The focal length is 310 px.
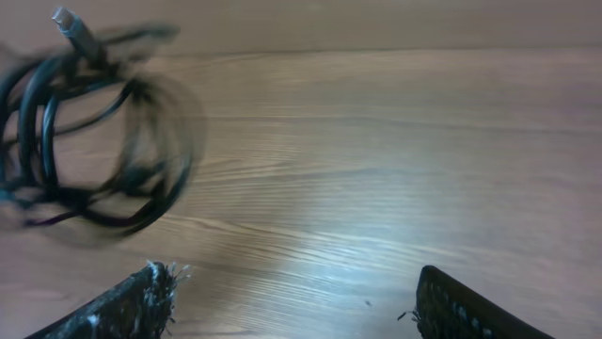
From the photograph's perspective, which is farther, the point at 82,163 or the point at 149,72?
the point at 149,72

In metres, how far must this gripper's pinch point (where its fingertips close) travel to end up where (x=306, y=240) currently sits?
0.422

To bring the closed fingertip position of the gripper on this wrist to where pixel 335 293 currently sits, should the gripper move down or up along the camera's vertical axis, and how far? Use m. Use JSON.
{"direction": "down", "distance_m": 0.159}

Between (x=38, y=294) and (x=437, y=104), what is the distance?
2.697 feet

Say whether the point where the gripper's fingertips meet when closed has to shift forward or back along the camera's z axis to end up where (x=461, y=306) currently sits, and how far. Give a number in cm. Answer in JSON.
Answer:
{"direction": "back", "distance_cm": 2.5}

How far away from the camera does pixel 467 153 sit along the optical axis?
508mm

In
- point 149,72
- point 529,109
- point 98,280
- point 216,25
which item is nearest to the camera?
point 529,109

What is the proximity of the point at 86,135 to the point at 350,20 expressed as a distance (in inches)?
24.69

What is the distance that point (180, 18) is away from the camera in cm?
61.7

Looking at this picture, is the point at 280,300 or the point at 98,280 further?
the point at 98,280

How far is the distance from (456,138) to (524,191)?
12.8cm

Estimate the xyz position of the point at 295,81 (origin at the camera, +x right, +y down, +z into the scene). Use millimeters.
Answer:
(-5, -178, 630)

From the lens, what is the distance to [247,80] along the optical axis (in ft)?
2.148

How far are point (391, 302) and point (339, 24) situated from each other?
491 millimetres

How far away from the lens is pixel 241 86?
2.142 feet

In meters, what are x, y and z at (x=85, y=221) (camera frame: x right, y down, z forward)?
(-0.428, 0.108, 0.607)

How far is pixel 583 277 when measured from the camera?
0.416m

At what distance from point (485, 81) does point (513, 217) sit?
0.812 ft

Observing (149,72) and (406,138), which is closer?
(406,138)

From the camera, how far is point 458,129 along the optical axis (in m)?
0.526

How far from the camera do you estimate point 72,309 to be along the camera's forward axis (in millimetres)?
544

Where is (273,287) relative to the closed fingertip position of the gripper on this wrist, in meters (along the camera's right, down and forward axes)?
(-0.040, 0.158, 0.396)

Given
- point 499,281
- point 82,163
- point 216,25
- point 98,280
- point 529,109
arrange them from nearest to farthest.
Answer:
point 499,281 → point 529,109 → point 98,280 → point 216,25 → point 82,163

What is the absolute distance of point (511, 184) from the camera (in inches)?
18.77

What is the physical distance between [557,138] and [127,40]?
2.881ft

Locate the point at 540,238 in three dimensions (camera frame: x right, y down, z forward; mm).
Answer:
(355, 104, 442)

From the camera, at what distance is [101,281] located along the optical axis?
21.78 inches
